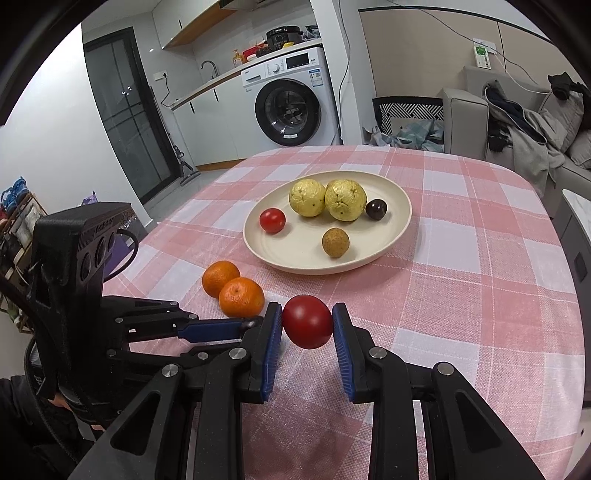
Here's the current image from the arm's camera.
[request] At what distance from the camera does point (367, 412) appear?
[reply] about 11.9 cm
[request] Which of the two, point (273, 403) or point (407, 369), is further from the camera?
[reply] point (273, 403)
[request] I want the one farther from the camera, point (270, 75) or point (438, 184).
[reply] point (270, 75)
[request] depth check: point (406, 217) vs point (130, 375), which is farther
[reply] point (406, 217)
